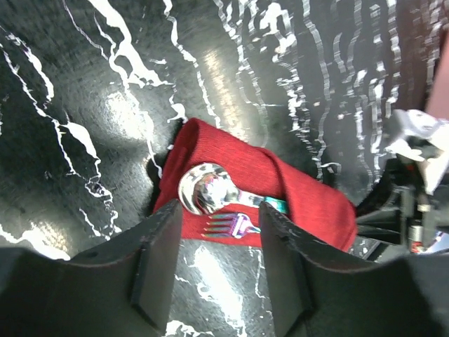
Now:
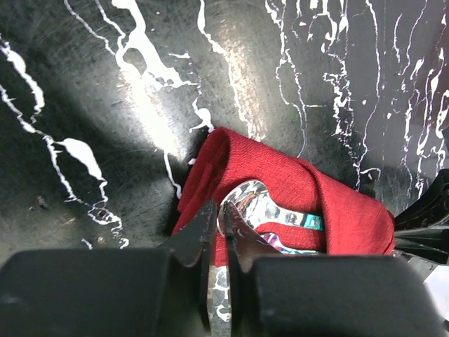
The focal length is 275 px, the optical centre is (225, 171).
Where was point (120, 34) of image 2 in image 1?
[112, 44]
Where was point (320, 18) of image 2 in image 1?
[269, 36]
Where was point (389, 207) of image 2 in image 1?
[351, 199]
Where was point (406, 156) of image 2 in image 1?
[363, 154]
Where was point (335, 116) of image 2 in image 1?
[291, 114]
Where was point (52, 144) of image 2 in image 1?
[58, 127]
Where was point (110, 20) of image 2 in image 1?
[105, 34]
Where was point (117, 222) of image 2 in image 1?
[108, 196]
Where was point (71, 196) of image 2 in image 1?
[71, 170]
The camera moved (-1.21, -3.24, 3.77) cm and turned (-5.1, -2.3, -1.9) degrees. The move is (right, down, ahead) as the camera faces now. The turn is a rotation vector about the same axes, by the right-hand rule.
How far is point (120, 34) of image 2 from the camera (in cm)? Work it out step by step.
Same point in image 1: (112, 44)
Lens distortion: small
Without the rotation = (112, 44) rotated by (5.1, 2.3, 1.9) degrees = (125, 12)
Parallax in y = 12 - 34 = -22 px
Pixels from centre = 12 - 171 = -159 px
Depth = (focal length × move down - pixels from centre × move ahead) / parallax = (275 × (-3.24) - (-159) × 3.77) / (-22) = (-891 - (-599.43)) / (-22) = -291.57 / (-22) = 13.3 cm
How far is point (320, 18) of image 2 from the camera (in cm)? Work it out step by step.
Same point in image 1: (269, 36)
Lens distortion: small
Without the rotation = (269, 36) rotated by (5.1, 2.3, 1.9) degrees = (288, 5)
Parallax in x = 288 - 320 = -32 px
Pixels from centre = 288 - 225 = 63 px
Depth = (focal length × move right - pixels from centre × move ahead) / parallax = (275 × (-1.21) - 63 × 3.77) / (-32) = (-332.75 - 237.51) / (-32) = -570.26 / (-32) = 17.8 cm
